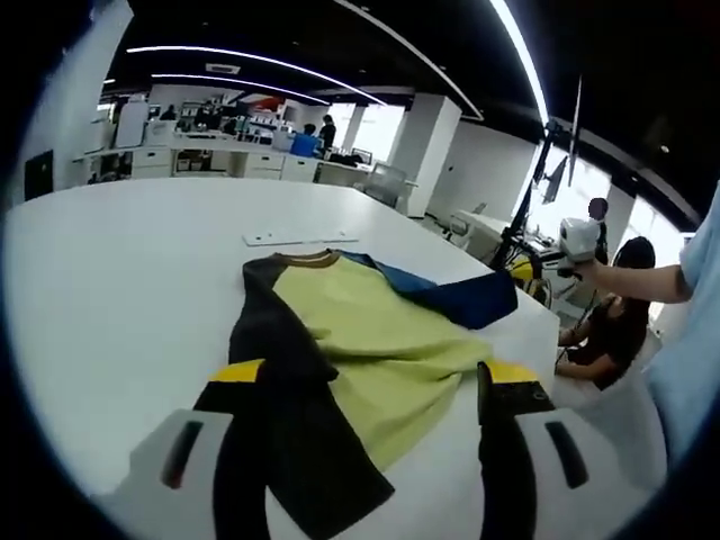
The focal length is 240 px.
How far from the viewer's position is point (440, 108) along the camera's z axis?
3460mm

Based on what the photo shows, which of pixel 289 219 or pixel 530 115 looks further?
pixel 530 115

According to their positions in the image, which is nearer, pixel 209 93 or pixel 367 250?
pixel 367 250

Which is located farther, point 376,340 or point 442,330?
point 442,330

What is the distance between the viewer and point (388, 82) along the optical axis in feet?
12.849

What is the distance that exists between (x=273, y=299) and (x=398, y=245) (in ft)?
1.481

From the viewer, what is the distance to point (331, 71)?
150.54 inches

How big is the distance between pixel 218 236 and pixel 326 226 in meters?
0.296

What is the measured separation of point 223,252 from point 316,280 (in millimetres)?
183

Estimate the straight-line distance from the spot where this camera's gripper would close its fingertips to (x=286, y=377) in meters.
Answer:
0.119

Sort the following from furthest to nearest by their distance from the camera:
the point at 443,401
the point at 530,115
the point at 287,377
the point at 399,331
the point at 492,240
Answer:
the point at 530,115 > the point at 492,240 > the point at 399,331 > the point at 443,401 > the point at 287,377

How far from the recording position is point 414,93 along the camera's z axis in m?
3.986

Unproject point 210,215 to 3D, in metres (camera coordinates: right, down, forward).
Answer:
(-0.389, -0.119, 0.472)

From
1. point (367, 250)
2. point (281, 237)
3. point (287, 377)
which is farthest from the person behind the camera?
point (367, 250)

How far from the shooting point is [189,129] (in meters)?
3.175

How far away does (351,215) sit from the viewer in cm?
79.6

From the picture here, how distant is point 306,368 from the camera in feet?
0.682

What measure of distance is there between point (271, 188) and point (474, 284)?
2.532ft

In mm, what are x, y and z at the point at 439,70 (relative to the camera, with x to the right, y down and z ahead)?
(1006, -2864, 2517)

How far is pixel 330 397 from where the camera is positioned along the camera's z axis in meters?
0.207

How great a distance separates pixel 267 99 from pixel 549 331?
7671 mm

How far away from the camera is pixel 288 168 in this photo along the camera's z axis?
7.027 feet

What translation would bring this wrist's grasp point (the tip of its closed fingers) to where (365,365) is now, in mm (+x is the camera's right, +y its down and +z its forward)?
(-5, 68, 138)

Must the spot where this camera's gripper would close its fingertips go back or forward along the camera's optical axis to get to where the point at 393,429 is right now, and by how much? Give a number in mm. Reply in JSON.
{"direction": "forward", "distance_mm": 70}

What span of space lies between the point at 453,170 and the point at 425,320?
5094 millimetres

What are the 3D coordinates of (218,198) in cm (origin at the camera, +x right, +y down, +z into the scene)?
(-45.0, -19.5, 57.8)

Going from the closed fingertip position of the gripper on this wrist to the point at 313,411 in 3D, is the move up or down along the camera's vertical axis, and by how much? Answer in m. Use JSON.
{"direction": "down", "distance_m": 0.086}
